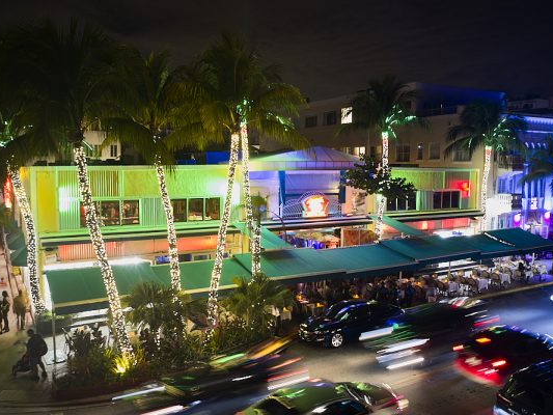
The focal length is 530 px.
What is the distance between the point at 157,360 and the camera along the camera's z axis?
52.9ft

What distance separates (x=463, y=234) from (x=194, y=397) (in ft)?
77.8

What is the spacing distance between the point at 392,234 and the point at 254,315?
580 inches

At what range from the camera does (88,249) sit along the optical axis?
2171cm

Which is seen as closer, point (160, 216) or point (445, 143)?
point (160, 216)

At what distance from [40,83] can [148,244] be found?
10326mm

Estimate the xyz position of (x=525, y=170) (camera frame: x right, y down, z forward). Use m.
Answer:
(18.64, -2.76, 39.50)

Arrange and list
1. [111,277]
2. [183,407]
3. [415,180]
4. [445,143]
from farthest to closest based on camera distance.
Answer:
[445,143] > [415,180] > [111,277] > [183,407]

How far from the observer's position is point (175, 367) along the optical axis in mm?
16219

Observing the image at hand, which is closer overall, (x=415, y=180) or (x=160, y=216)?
(x=160, y=216)

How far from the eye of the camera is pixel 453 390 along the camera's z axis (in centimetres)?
1472

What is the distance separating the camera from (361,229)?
95.6 feet

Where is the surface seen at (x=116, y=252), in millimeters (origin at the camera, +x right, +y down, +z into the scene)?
(-6720, 1899, 22284)

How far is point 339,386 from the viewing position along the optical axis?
39.6ft

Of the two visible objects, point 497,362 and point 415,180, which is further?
point 415,180

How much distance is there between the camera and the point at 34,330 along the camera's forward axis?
19.6 meters

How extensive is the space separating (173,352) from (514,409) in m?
9.65

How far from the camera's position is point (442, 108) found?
136ft

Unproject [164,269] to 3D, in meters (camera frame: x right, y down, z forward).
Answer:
(-4.24, 2.34, 20.04)

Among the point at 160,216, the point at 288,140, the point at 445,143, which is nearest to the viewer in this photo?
the point at 288,140

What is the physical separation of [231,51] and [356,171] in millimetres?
12276

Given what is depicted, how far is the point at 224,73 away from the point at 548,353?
44.8 feet

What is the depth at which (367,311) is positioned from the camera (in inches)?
766
